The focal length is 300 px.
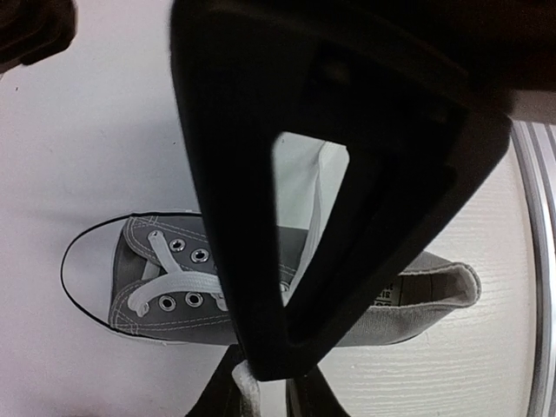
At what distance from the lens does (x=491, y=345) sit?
0.523 ft

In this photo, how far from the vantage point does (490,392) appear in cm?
14.7

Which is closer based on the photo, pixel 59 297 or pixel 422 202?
pixel 422 202

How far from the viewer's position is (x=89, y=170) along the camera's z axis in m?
0.236

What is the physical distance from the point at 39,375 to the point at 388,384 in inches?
11.17

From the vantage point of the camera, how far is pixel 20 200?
0.235m

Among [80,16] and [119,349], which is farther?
[80,16]

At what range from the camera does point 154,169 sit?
22.9 cm

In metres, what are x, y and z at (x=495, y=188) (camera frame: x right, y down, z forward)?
(0.190, -0.013, 0.200)

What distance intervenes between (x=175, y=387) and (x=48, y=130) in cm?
29.3

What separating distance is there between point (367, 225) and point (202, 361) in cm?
16.8

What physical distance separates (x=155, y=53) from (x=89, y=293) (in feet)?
0.834

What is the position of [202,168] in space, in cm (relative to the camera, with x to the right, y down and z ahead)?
(-0.9, -0.4, 3.7)

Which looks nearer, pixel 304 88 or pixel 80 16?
pixel 304 88

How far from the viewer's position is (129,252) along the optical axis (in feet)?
0.533

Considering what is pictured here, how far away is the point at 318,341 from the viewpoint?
0.211 ft

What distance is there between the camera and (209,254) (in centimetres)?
15.4

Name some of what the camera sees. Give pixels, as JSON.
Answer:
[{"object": "aluminium rail", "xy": [539, 261]}]
